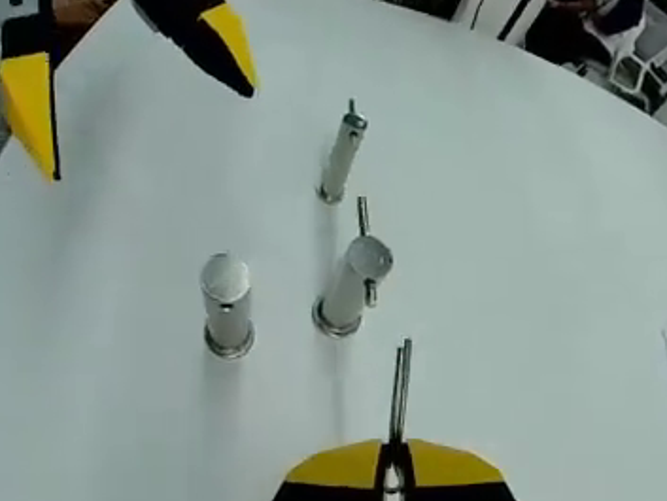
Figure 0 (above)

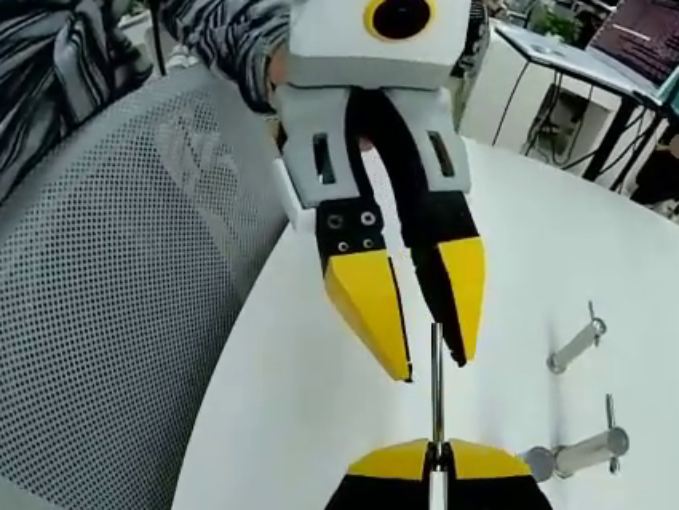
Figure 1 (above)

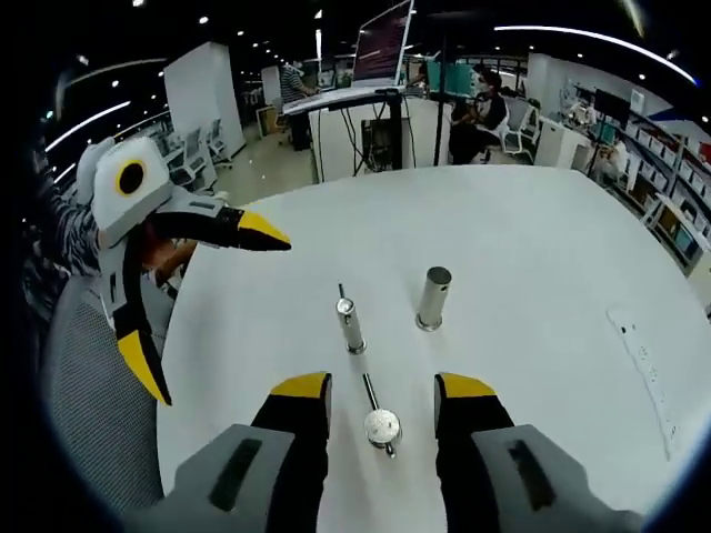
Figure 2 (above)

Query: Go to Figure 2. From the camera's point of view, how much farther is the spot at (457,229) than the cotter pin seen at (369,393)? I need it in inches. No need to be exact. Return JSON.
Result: {"value_in": 6}
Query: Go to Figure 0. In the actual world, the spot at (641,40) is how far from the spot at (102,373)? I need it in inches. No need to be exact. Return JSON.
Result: {"value_in": 108}
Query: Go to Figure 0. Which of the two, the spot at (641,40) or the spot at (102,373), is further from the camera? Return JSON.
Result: {"value": "spot at (641,40)"}
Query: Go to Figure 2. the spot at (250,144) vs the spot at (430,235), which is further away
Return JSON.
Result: {"value": "spot at (250,144)"}
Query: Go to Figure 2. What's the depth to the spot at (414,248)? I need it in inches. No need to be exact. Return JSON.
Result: {"value_in": 12}
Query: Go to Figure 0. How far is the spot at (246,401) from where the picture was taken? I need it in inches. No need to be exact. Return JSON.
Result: {"value_in": 7}
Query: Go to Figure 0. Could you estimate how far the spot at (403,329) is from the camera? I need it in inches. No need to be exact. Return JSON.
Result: {"value_in": 9}
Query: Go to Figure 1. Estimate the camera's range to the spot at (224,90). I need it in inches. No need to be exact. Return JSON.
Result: {"value_in": 10}
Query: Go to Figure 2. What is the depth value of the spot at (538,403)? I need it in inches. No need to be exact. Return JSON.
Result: {"value_in": 6}
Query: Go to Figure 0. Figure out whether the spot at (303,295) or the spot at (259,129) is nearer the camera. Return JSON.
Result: {"value": "spot at (303,295)"}
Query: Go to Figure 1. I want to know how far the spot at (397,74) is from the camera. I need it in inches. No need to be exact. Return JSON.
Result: {"value_in": 5}
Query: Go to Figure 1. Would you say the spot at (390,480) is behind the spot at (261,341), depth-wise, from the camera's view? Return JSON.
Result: {"value": false}
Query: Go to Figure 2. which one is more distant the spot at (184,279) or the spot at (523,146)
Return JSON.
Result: {"value": "spot at (523,146)"}
